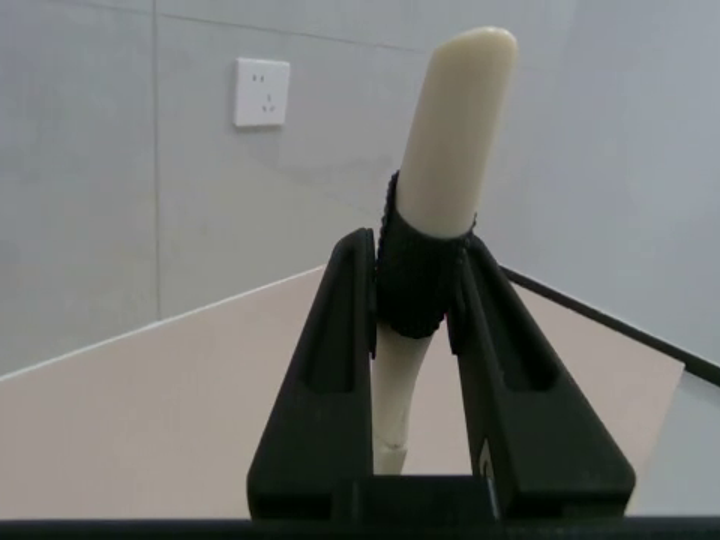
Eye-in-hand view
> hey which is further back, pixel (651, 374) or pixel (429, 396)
pixel (651, 374)
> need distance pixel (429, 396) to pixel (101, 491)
0.381 metres
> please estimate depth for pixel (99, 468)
0.464 metres
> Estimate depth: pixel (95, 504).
0.433 metres
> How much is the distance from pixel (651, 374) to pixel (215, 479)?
0.694 metres
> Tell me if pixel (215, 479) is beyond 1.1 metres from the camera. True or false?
false
